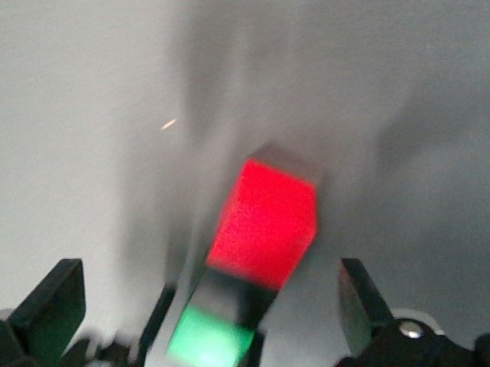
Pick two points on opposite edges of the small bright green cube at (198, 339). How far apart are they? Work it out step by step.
Actual size ≈ 3.2 cm
Edges: (175, 329), (240, 358)
Size in the image = sqrt((240 - 175)^2 + (358 - 329)^2) = 71 px
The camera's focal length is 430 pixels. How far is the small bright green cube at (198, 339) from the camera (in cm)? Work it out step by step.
Depth = focal length * actual size / size in the image = 430 * 3.2 / 71 = 19.4 cm
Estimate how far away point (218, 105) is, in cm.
19.4
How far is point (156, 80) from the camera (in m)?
0.19
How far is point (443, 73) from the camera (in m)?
0.17
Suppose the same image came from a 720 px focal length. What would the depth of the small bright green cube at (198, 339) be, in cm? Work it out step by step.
Depth = focal length * actual size / size in the image = 720 * 3.2 / 71 = 32.5 cm
